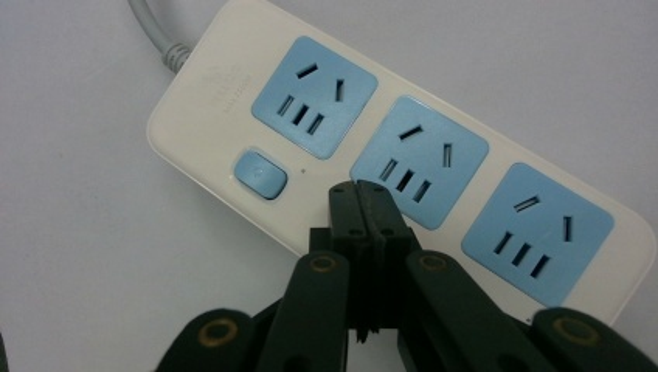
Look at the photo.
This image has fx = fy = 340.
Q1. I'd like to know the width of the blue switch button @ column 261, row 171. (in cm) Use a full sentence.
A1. The blue switch button @ column 261, row 171 is roughly 1.1 centimeters across.

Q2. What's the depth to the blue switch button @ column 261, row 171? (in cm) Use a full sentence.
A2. The estimated depth of the blue switch button @ column 261, row 171 from the camera is 11.6 centimeters.

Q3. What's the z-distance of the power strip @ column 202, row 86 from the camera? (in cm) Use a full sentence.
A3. The power strip @ column 202, row 86 has a depth from the camera of 12.4 centimeters.

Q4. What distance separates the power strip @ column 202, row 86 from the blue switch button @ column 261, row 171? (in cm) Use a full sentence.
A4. Going straight from the power strip @ column 202, row 86 to the blue switch button @ column 261, row 171 covers 4.0 centimeters.

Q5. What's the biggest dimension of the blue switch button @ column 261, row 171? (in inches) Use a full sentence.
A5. The actual length of the blue switch button @ column 261, row 171 is close to 0.7 inches.

